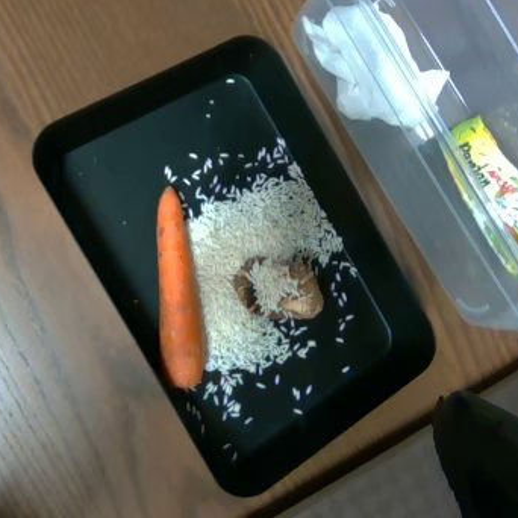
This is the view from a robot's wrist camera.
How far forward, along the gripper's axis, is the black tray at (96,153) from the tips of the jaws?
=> 271 mm
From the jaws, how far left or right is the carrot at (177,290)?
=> Left 18 mm
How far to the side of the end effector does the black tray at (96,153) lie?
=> Left 77 mm
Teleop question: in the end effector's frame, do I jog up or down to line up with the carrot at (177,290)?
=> Down
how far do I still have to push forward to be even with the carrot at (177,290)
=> 213 mm
